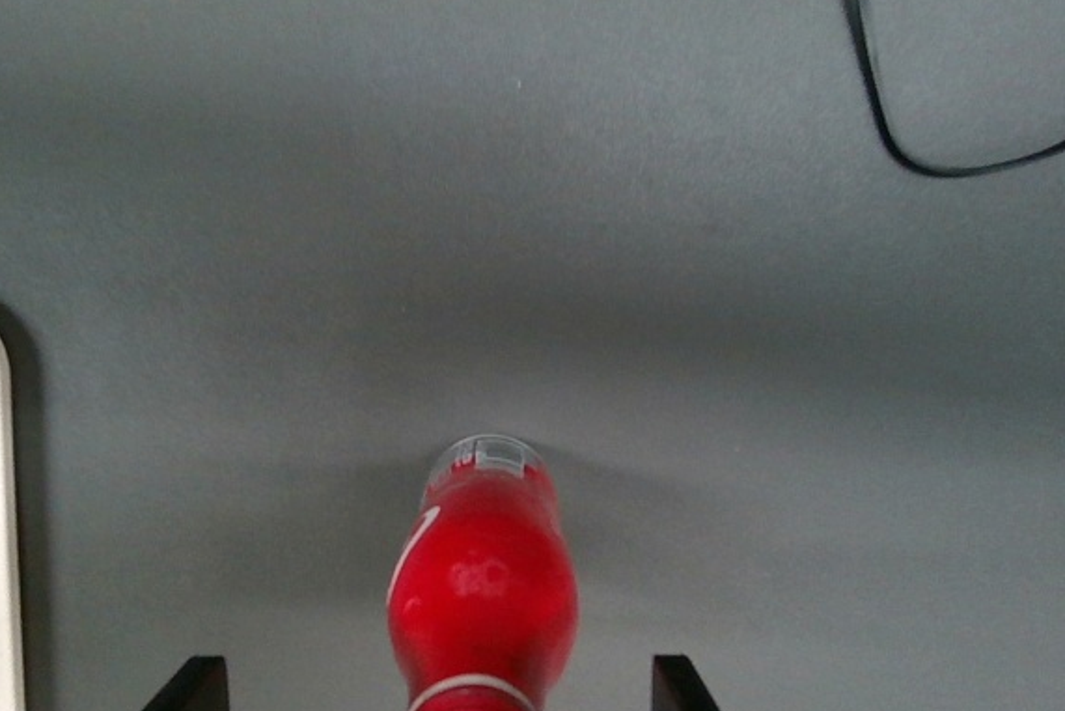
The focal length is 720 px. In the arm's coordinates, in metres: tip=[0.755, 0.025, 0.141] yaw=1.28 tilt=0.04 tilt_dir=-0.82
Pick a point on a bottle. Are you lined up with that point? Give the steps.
Bottle: at (482, 676)
Going straight down, the gripper lands at: (431, 669)
Gap right in the picture ≈ 0.012 m
Gap up in the picture ≈ 0.010 m
Picture right, in the arm's axes = (cos(yaw), sin(yaw)) = (cos(1.28), sin(1.28)) = (0.287, 0.958)
Picture up, in the arm's axes = (-sin(yaw), cos(yaw)) = (-0.958, 0.287)
Move = gap right · picture right + gap up · picture up = 0.012 · (0.287, 0.958) + 0.010 · (-0.958, 0.287) = (-0.006, 0.014) m
New position = tip + move = (0.755, 0.025) + (-0.006, 0.014) = (0.749, 0.039) m
Length of the move = √((-0.006)² + 0.014²) = 0.015 m
Lined up (within 0.02 m)? 0.015 < 0.02, so yes
